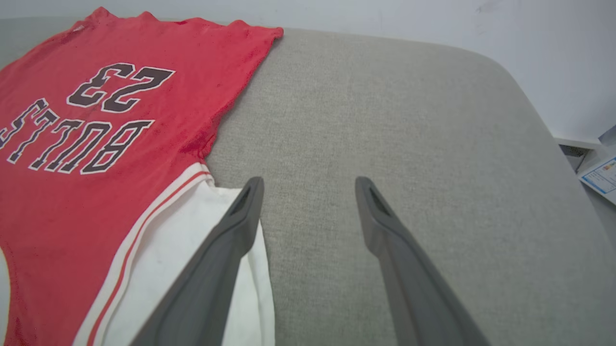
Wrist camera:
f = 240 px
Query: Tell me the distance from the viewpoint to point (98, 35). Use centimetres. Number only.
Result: 34.7
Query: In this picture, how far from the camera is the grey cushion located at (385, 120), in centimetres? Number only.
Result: 25.2
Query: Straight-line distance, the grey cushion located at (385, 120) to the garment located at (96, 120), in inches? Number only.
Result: 11.8
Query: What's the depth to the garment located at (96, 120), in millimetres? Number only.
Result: 233
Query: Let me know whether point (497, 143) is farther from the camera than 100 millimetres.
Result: Yes
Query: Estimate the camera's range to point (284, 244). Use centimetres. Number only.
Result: 17.7
